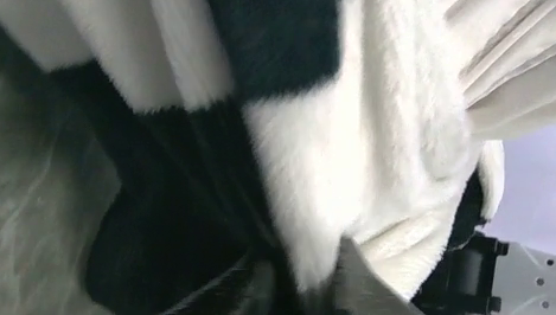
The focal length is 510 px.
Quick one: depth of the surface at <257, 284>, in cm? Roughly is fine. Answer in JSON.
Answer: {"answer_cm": 10}
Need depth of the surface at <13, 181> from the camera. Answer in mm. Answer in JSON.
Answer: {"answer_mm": 193}
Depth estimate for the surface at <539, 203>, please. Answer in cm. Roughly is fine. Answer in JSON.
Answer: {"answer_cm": 68}
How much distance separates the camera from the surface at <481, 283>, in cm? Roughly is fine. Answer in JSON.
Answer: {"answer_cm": 42}
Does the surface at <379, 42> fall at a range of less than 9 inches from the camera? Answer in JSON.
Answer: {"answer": true}
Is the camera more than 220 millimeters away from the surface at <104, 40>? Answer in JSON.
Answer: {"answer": false}
